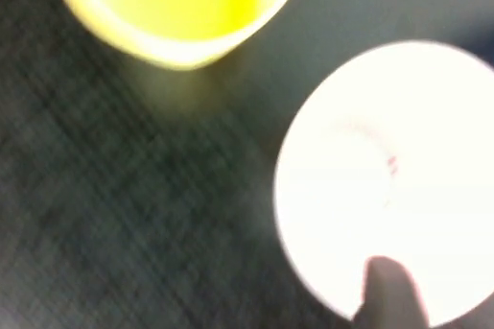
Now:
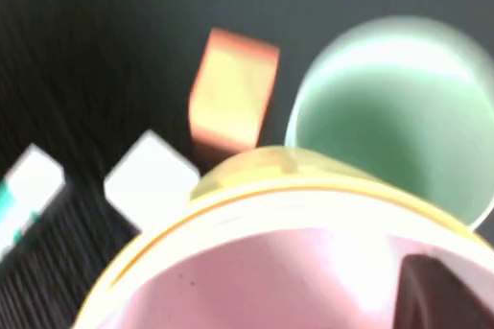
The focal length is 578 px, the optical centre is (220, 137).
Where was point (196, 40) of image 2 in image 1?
out of view
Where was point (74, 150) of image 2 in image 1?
out of view
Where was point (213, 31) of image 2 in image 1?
out of view
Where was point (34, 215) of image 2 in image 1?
out of view
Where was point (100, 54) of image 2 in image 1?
out of view
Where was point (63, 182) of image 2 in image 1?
out of view
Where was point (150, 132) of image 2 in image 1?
out of view
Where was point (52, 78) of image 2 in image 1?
out of view
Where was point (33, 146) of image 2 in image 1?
out of view
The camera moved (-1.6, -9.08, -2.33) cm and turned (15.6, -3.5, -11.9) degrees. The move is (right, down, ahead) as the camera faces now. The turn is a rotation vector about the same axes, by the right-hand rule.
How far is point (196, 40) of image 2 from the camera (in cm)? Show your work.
In image 1: out of view, so can't triangulate
Depth by eye ≈ 33.8 cm
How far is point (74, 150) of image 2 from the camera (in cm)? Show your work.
In image 1: out of view, so can't triangulate
Depth by eye ≈ 32.0 cm
